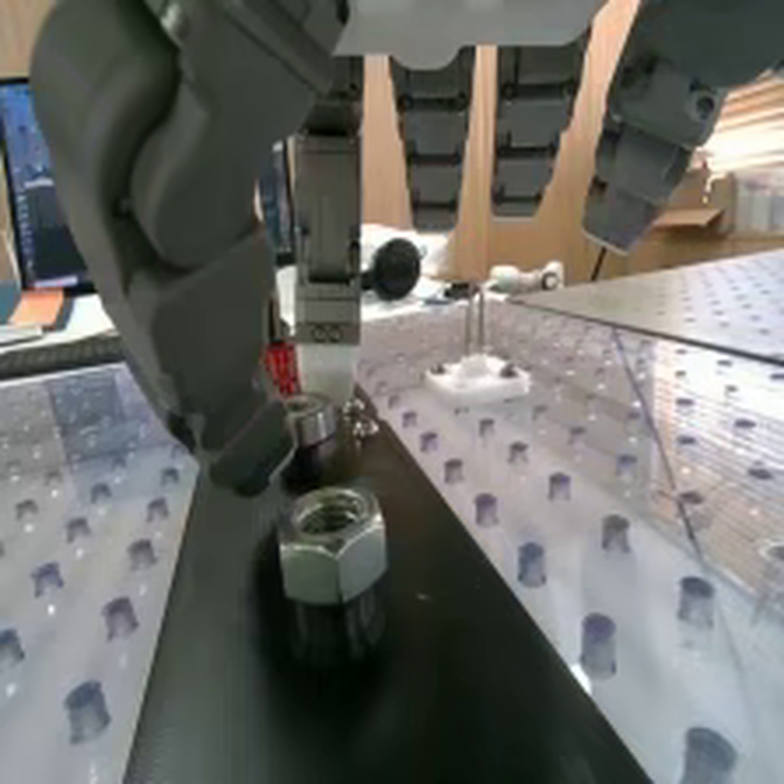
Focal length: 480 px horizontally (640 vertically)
the nut near [334, 544] width (centimeters): 1.8
true distance the monitor near [47, 253] to the nut near [334, 544] (centimeters): 111.4
larger camera distance the monitor near [47, 253] or the nut near [334, 544]: monitor
